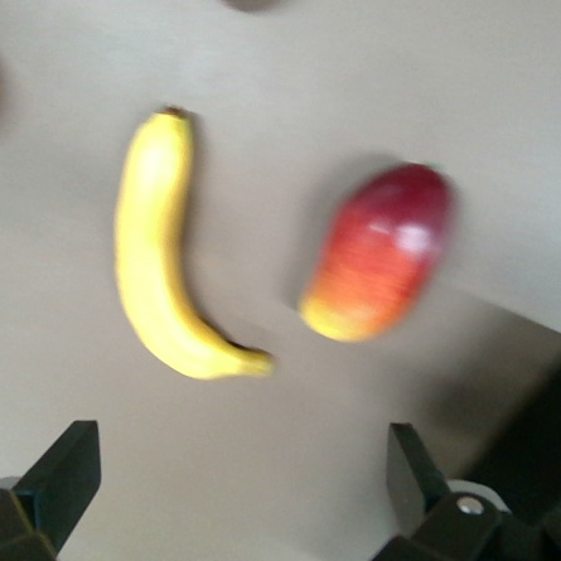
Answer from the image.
Input: Estimate the position of the banana with respect to the gripper's fingertips: three numbers x, y, z in mm, camera axes x right, y down, z forward.
Output: -65, -28, 166
